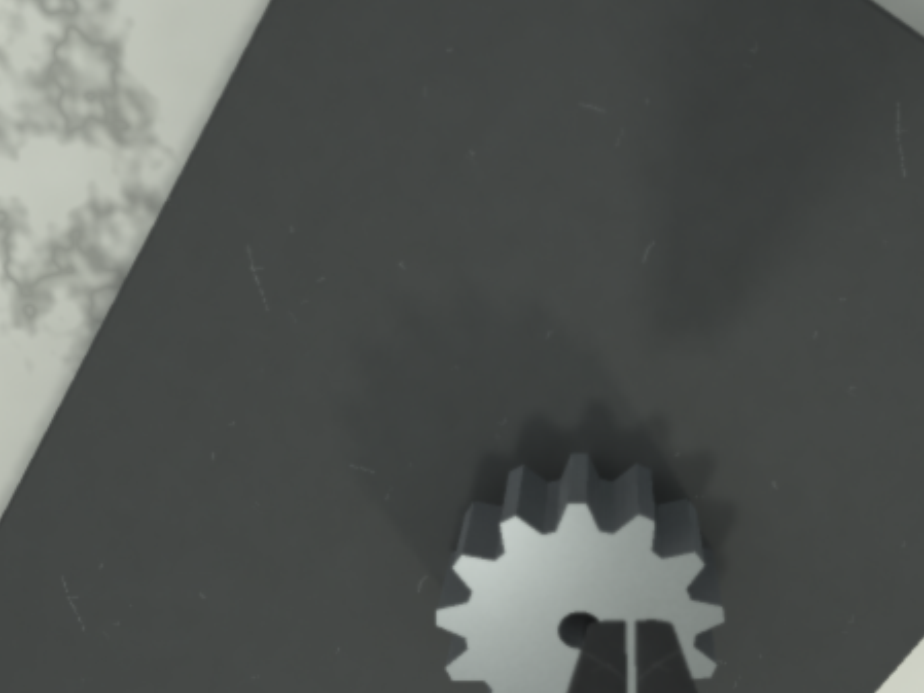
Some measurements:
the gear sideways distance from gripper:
Left by 0.01 m.
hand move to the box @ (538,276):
Left by 0.01 m, then up by 0.03 m, then forward by 0.04 m.
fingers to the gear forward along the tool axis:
0.03 m.
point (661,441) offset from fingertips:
Right by 0.01 m, then up by 0.01 m, then forward by 0.04 m.
